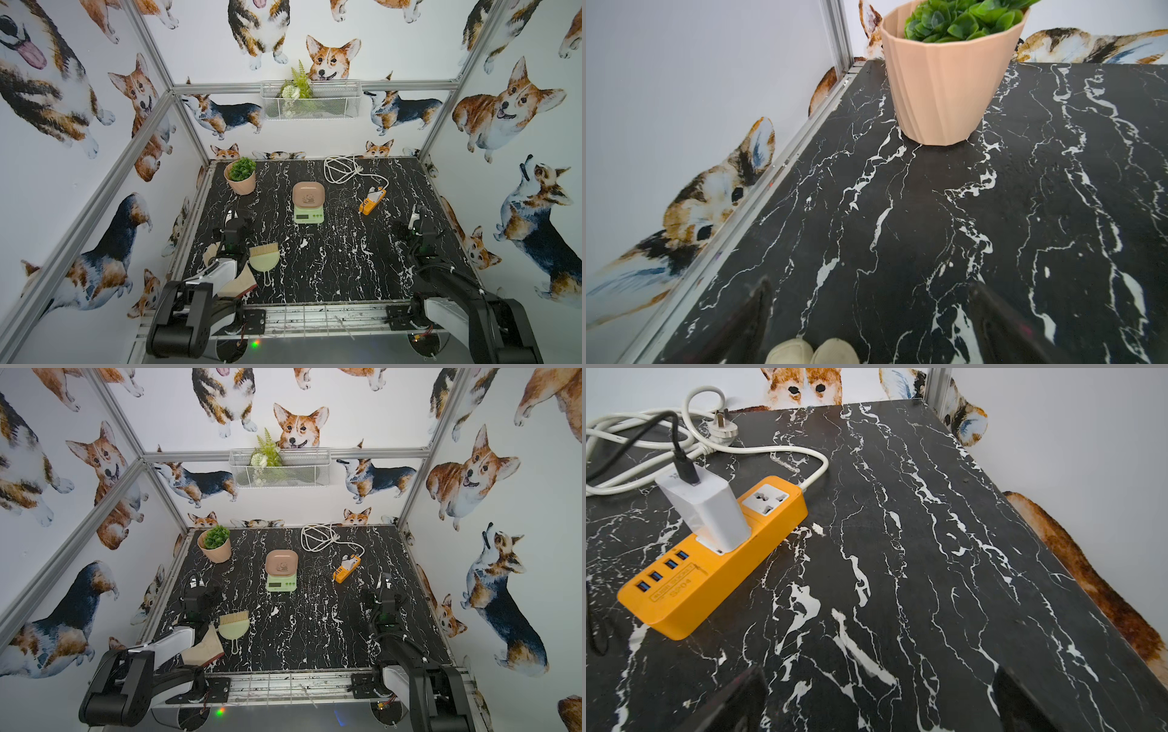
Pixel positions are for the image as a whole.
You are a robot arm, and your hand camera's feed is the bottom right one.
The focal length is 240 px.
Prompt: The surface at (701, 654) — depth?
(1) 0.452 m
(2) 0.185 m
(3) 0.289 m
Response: (2) 0.185 m

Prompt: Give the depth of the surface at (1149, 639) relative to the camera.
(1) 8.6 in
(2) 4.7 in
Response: (1) 8.6 in

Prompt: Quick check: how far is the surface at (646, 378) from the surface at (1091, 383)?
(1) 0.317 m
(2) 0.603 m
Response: (2) 0.603 m

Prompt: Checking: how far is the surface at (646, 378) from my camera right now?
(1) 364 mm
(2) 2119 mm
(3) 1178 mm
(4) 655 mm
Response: (1) 364 mm

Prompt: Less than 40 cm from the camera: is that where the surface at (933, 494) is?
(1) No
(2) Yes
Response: (2) Yes

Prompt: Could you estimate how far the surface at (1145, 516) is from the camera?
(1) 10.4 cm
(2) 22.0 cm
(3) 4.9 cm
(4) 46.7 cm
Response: (2) 22.0 cm

